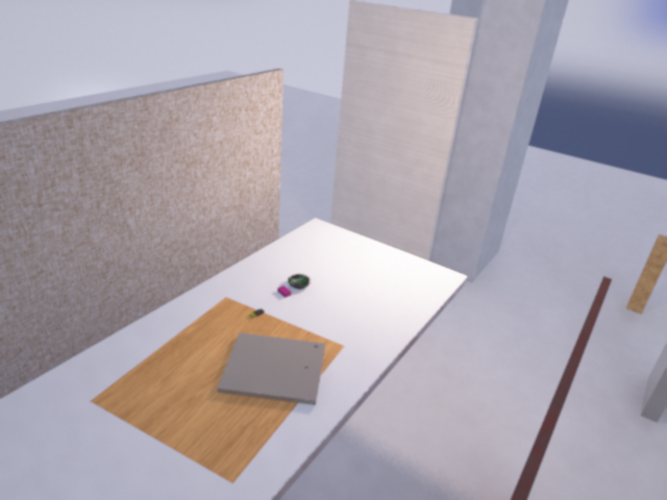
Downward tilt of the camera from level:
30 deg
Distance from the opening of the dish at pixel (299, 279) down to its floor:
1.4 centimetres
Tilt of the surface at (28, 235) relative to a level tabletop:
90 deg
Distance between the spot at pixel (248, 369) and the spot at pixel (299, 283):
34.9 centimetres
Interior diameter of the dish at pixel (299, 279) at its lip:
5.4 centimetres
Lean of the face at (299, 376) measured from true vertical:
90 deg
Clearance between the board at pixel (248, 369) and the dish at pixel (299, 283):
20.2 centimetres
